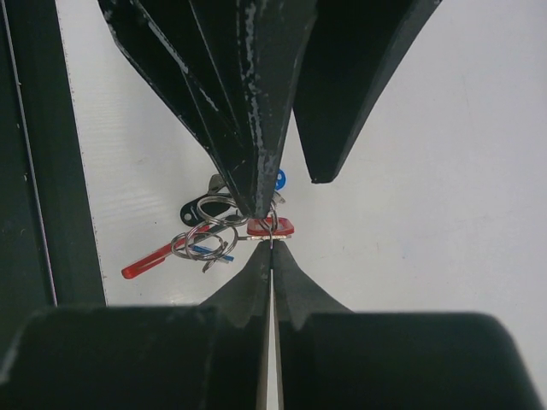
Is the point at (405, 14) or is the point at (214, 189) the farther one from the camera?
the point at (214, 189)
Is the point at (7, 111) or is the point at (512, 262) the farther one from the camera?
the point at (512, 262)
Is the point at (241, 20) or is the point at (457, 69) the farther one from the camera?
the point at (457, 69)
Depth to the point at (493, 111), please. (Unit: millimetres) A rough figure will do.
440 mm
Estimate the true distance between the point at (214, 189) and the point at (512, 262). (Unit: millimetres) A rough figure will do.
403 mm
